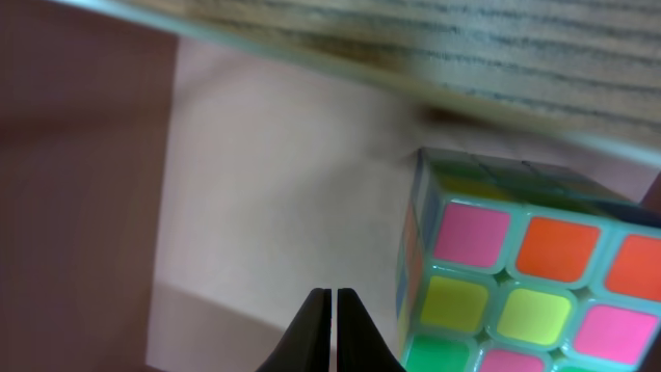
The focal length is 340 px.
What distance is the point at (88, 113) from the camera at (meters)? 0.099 meters
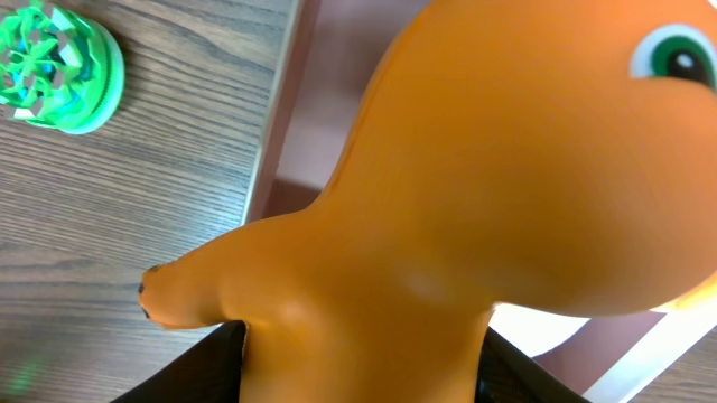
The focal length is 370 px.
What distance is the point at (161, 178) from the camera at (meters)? 0.208 meters
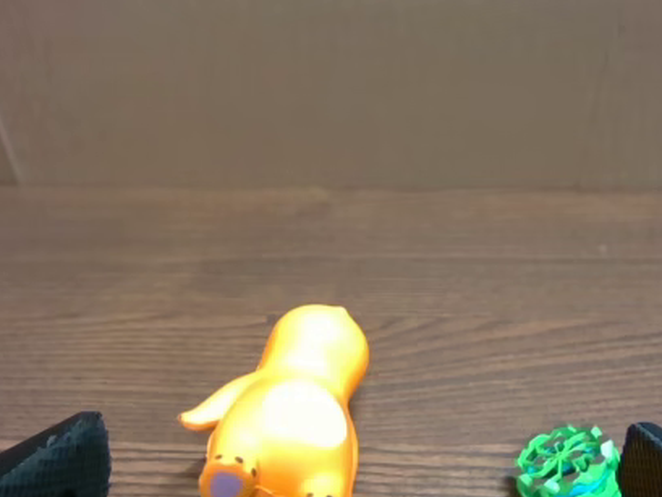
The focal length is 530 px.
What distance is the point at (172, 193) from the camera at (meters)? 0.620 meters
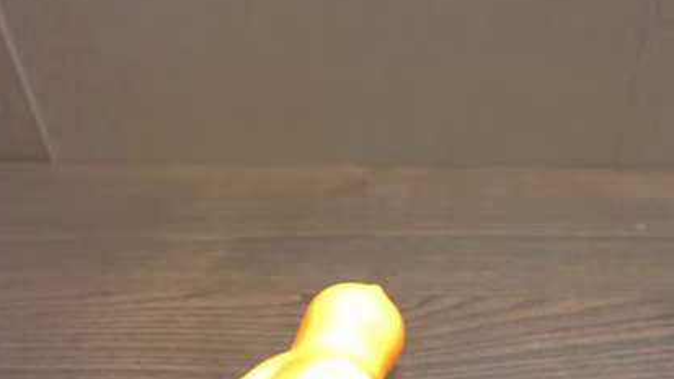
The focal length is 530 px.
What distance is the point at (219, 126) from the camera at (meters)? 0.626 meters
